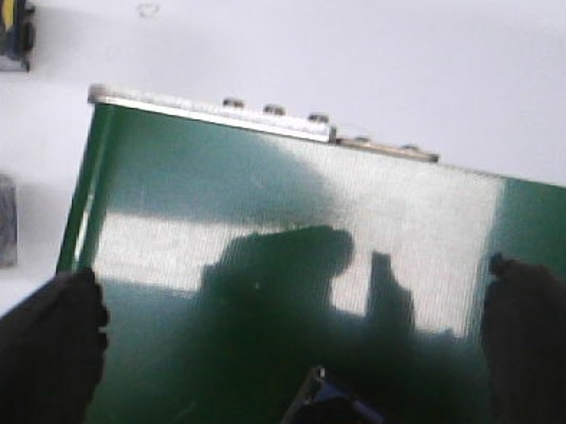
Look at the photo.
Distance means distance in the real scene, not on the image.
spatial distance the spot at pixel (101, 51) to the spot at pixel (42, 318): 213 mm.
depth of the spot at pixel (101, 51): 292 mm.
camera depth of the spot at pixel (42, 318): 100 mm.
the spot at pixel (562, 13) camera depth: 289 mm.
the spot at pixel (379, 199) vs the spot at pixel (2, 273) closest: The spot at pixel (379, 199).
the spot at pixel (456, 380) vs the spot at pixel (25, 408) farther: The spot at pixel (456, 380).
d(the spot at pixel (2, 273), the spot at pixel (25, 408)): 208 mm.
